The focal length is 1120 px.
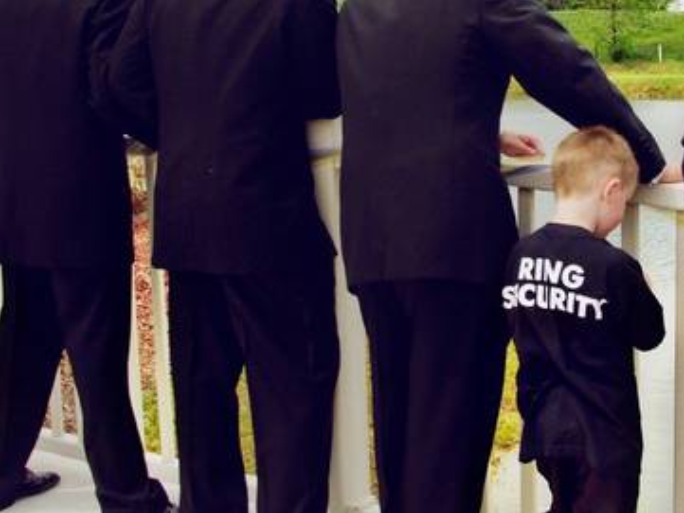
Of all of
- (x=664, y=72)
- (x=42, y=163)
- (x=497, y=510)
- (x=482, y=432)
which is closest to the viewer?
(x=482, y=432)

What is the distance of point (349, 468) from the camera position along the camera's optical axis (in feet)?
10.3

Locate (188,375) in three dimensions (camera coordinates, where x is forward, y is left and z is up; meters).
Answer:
(2.99, 0.38, -0.30)

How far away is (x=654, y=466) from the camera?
1409 cm

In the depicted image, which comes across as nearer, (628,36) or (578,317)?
(578,317)

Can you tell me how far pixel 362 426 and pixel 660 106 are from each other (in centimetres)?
3414

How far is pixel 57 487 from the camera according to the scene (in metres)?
3.75

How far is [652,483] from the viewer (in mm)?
13557

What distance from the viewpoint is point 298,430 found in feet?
9.39

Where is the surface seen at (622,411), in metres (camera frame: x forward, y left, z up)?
(2.19, -0.56, -0.31)

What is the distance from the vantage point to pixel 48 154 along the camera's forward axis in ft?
10.1

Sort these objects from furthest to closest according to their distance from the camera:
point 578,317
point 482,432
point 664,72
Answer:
point 664,72
point 482,432
point 578,317

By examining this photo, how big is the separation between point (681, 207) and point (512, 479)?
1255 cm

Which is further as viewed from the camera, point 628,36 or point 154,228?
point 628,36

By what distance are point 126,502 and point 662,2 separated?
170 feet

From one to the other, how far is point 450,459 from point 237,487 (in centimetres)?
83

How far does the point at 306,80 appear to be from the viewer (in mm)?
2728

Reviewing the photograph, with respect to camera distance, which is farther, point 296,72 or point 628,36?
point 628,36

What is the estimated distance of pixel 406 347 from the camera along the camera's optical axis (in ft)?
8.31

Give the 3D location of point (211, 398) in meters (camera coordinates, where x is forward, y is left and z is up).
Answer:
(3.01, 0.33, -0.37)

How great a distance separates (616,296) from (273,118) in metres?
1.00

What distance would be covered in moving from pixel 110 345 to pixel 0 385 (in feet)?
1.54

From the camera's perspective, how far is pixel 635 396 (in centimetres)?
223
